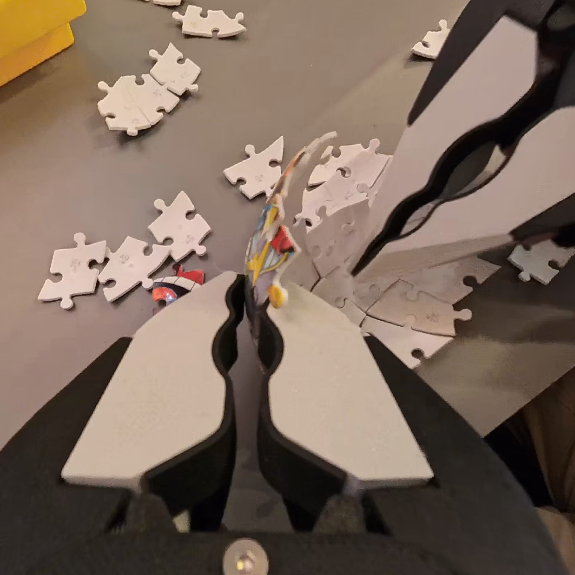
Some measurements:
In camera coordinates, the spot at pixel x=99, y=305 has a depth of 17.8 cm.
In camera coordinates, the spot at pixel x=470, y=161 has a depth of 17.2 cm.
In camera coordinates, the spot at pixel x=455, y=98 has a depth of 14.5 cm.
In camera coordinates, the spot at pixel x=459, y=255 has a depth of 14.9 cm.
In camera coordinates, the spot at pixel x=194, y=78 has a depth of 23.1 cm.
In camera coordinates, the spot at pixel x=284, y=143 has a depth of 22.5 cm.
